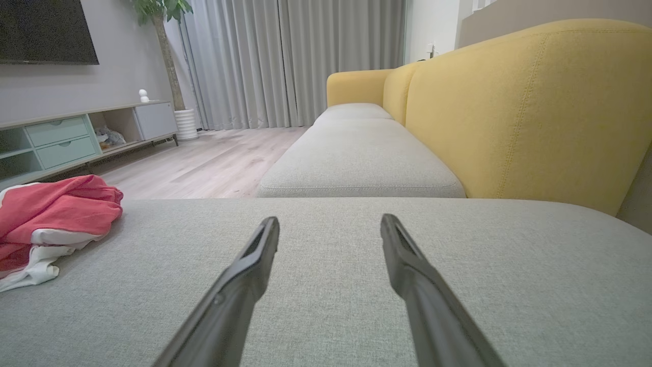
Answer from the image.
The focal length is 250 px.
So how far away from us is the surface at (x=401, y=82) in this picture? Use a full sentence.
From where the picture was taken, the surface at (x=401, y=82) is about 1.619 meters away.
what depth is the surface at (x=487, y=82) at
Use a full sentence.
The surface at (x=487, y=82) sits 0.583 meters from the camera.
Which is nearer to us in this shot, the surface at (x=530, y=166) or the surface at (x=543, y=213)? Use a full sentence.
When the surface at (x=530, y=166) and the surface at (x=543, y=213) are compared by distance to the camera, the closer is the surface at (x=543, y=213).
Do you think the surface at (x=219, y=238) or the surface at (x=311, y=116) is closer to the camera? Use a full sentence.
Checking the surface at (x=219, y=238) against the surface at (x=311, y=116), the one with less depth is the surface at (x=219, y=238).
